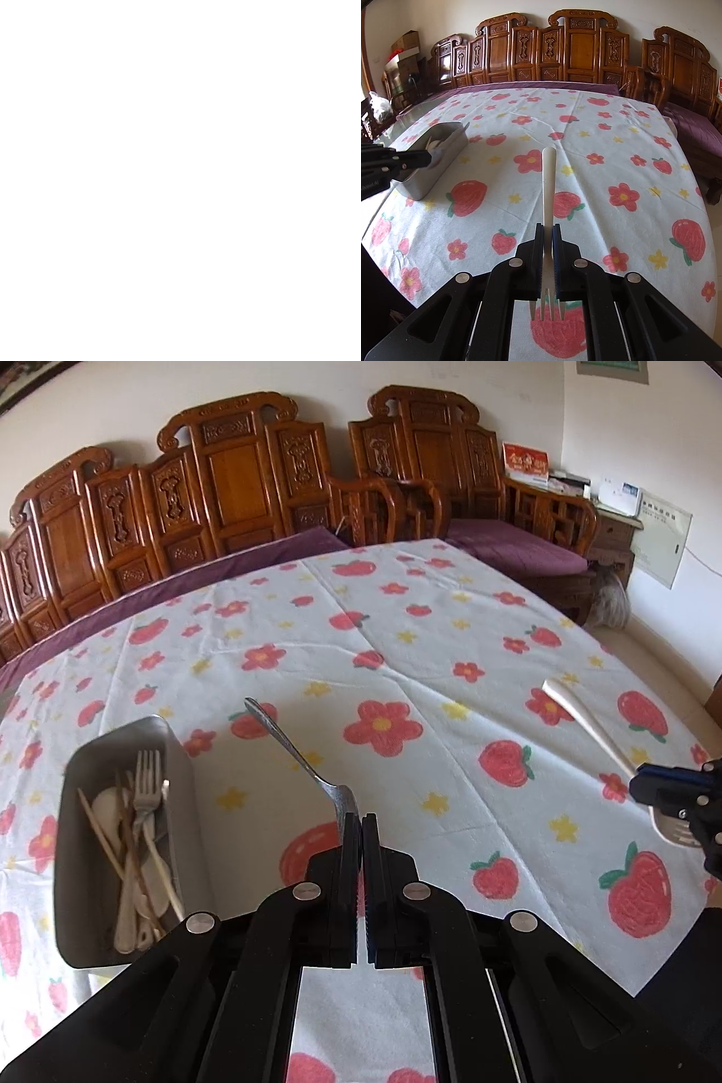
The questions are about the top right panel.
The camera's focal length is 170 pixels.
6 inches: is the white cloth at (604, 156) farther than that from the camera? yes
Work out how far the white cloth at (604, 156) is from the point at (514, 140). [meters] around 0.204 meters
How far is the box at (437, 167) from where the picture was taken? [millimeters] around 311 millimeters
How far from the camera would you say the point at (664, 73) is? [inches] around 33.0 inches
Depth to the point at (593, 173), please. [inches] around 11.7 inches
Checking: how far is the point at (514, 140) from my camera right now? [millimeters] around 388 millimeters
